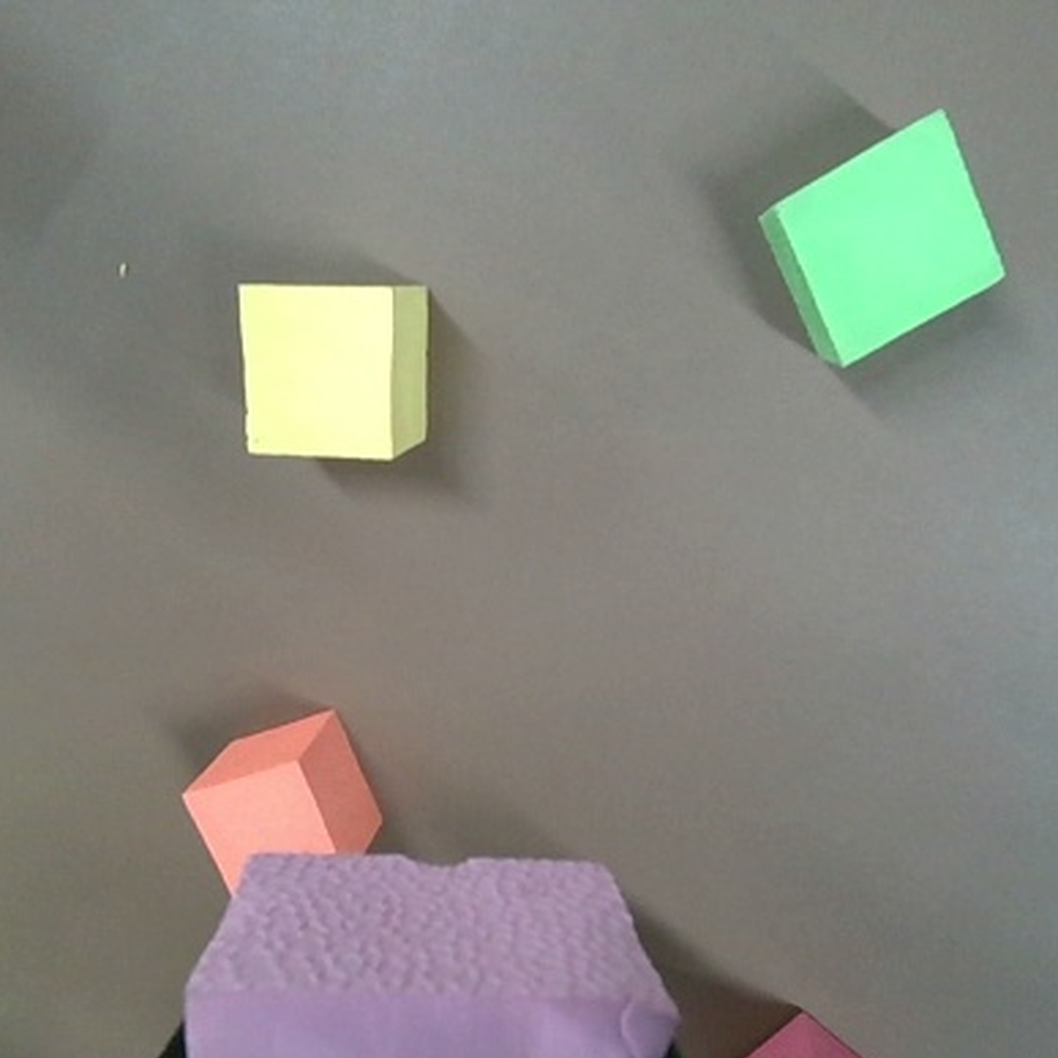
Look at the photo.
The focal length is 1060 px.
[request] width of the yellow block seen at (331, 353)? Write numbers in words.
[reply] Seven centimetres
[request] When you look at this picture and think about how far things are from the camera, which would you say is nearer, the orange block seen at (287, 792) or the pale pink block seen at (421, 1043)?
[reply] The pale pink block
